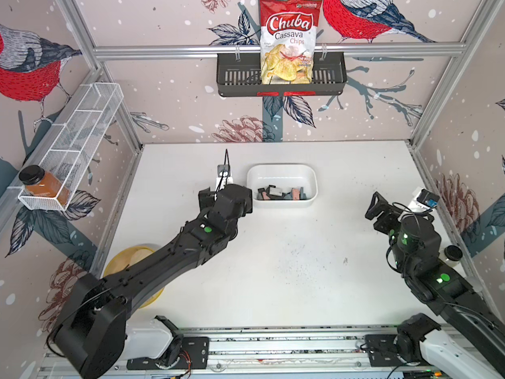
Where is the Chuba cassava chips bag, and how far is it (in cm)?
(287, 26), 86.5 cm
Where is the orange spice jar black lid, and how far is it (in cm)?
(37, 181), 60.4 cm
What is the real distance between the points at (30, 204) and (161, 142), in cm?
64.6
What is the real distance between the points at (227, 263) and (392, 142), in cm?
84.8
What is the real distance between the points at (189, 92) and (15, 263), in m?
0.719
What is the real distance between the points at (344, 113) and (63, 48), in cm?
98.3
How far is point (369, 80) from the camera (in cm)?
108.5
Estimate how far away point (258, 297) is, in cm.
83.9
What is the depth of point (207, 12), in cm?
88.6
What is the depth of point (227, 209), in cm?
61.3
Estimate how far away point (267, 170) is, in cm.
106.6
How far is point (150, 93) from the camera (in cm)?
109.9
